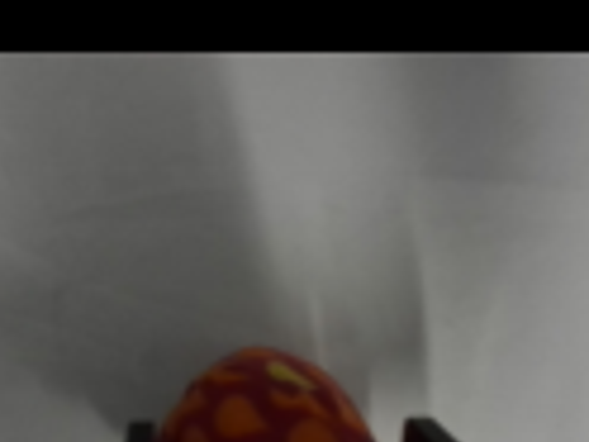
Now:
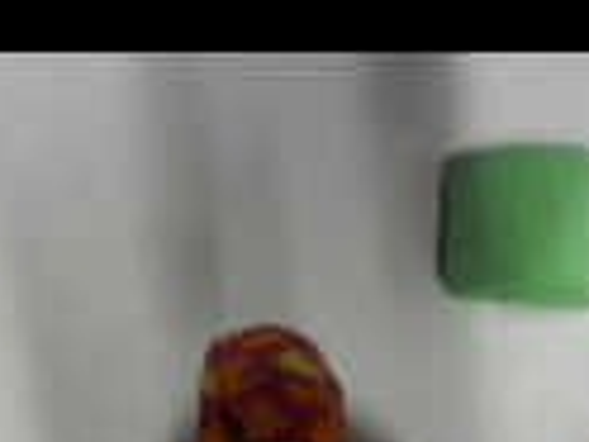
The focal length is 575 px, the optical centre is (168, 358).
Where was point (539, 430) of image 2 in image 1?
out of view
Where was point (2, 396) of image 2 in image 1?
out of view
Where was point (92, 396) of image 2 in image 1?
out of view
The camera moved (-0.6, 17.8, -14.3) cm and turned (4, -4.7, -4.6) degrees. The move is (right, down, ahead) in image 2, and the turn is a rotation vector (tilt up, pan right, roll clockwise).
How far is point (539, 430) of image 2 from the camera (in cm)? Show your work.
Match in image 1: out of view, so can't triangulate
Depth ~ 34.2 cm
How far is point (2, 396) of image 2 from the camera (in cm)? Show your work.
Match in image 1: out of view, so can't triangulate
Depth ~ 34.0 cm
